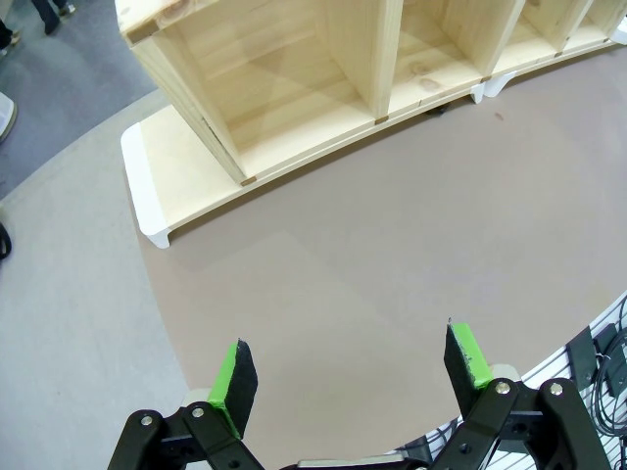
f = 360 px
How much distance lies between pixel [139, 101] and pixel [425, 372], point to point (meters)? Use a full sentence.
Going straight from pixel [139, 101] to pixel [425, 372] covers 1.739 m.
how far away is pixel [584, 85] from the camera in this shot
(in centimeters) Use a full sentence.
The camera sees pixel [584, 85] at a depth of 49.6 cm.
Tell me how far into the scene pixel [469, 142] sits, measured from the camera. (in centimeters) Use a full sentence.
Looking through the camera, pixel [469, 142] is about 49.2 cm away.
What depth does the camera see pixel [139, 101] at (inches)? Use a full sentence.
The camera is separated from pixel [139, 101] by 60.6 in.
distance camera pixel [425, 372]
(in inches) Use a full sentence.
The distance from the camera to pixel [425, 372] is 16.9 in.
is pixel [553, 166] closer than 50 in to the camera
yes
